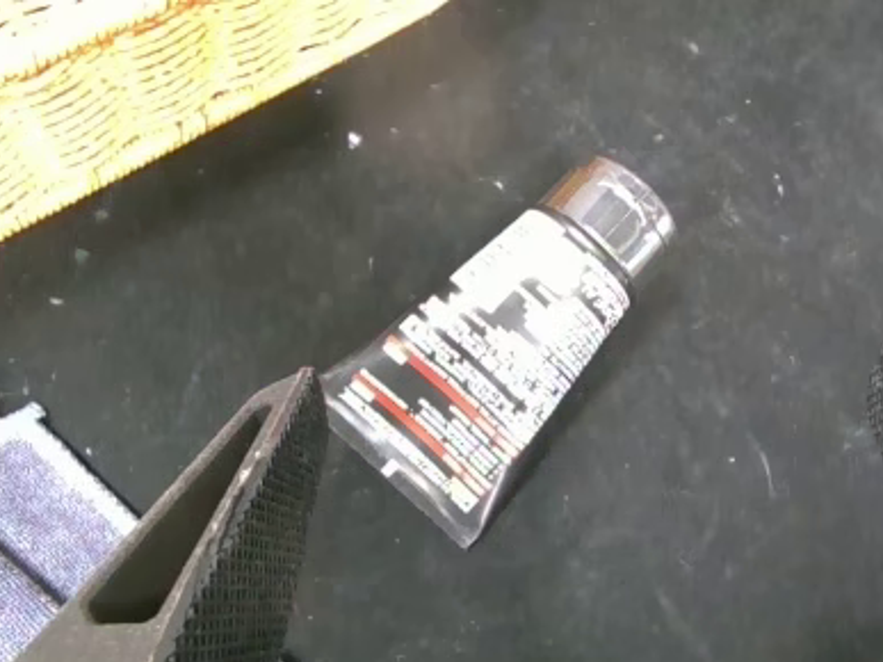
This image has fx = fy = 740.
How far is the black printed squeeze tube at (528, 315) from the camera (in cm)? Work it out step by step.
Real size ~ 13.1 cm
Edges: (385, 474), (647, 185)
Apparent size = sqrt((647 - 385)**2 + (474 - 185)**2) = 390 px
Depth = focal length * real size / apparent size = 740 * 13.1 / 390 = 24.9 cm
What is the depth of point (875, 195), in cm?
32.5
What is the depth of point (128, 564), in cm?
7.6
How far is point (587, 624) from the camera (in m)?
0.248
